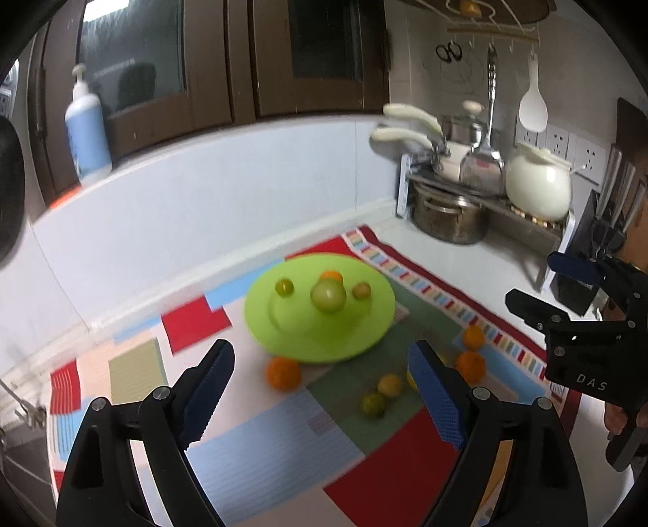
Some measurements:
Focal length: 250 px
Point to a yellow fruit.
(390, 385)
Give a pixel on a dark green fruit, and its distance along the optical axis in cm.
(374, 404), 22.6 cm
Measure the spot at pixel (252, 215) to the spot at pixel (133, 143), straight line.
That's roughly 24.7 cm.
